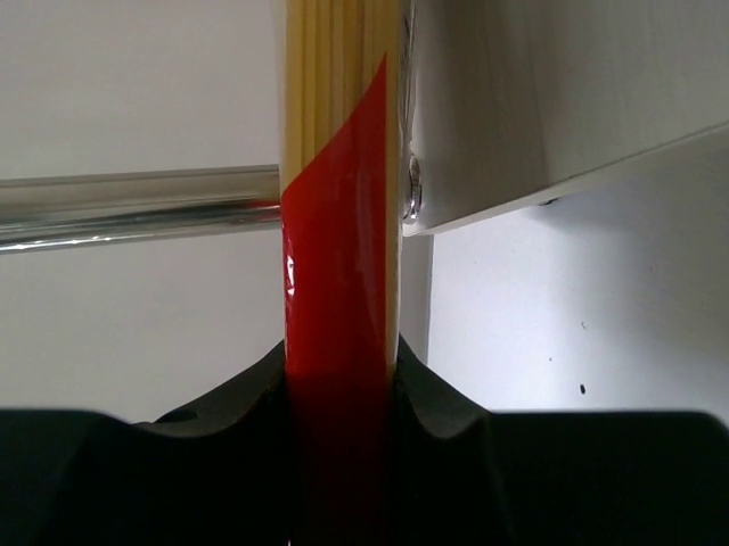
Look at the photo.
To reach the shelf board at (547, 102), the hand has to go right.
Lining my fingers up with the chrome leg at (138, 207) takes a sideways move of 2.9 inches left.
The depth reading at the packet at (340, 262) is 3.6 inches.
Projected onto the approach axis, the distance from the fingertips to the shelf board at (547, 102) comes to 0.7 inches.
